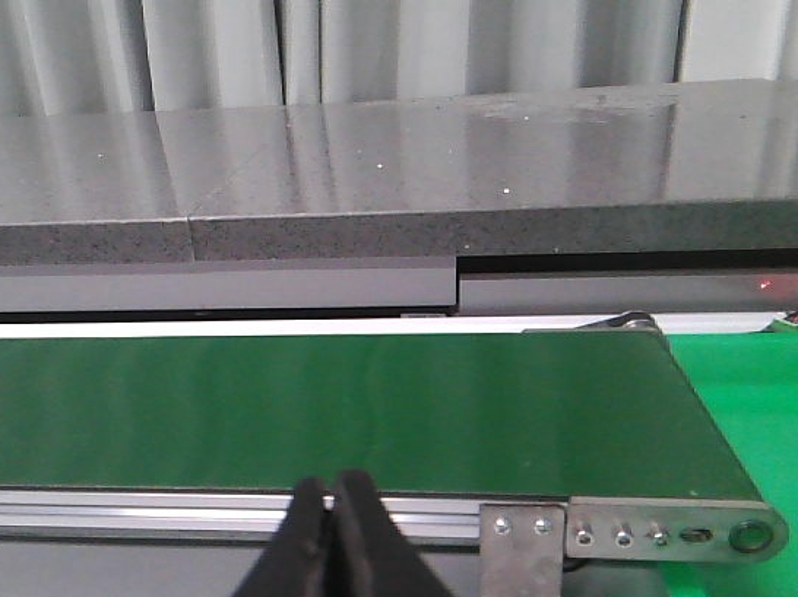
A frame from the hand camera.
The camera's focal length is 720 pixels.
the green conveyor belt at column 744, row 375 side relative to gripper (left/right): Right
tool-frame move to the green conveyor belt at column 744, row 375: Right 26.8 cm; down 12.1 cm; forward 33.8 cm
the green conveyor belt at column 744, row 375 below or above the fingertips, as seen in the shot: Above
